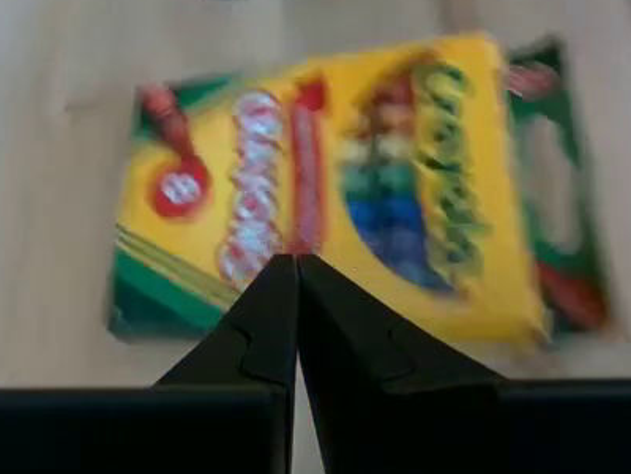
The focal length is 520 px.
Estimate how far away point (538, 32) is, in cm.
13.1
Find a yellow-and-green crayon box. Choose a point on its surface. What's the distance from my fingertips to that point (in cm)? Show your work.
Where the fingertips would meet: at (303, 283), depth ≈ 10.9 cm
Yellow-and-green crayon box: at (336, 157), depth ≈ 12.1 cm
Ahead = object depth - fingertip depth = 12.1 - 10.9 = 1.2 cm
Right of the fingertips ≈ 0.9 cm
Down from the fingertips ≈ -2.7 cm
Total distance = sqrt(ahead^2 + right^2 + down^2) = sqrt(1.2^2 + 0.9^2 + (-2.7)^2) = 3.1 cm
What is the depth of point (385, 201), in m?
0.113
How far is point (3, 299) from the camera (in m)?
0.156
